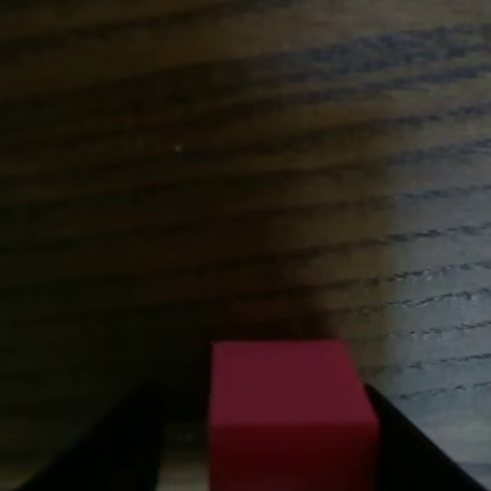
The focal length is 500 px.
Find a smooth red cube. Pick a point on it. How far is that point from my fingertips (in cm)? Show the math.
Where the fingertips would meet: pixel (249, 413), depth ≈ 9.6 cm
Smooth red cube: pixel (292, 425), depth ≈ 7.5 cm
Ahead = object depth - fingertip depth = 7.5 - 9.6 = -2.1 cm
Right of the fingertips ≈ 0.6 cm
Down from the fingertips ≈ -0.6 cm
Total distance = √(ahead² + right² + down²) = √((-2.1)² + 0.6² + (-0.6)²) = 2.3 cm
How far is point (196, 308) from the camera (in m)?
0.10
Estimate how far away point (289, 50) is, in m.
0.09
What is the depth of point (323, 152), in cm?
9.4
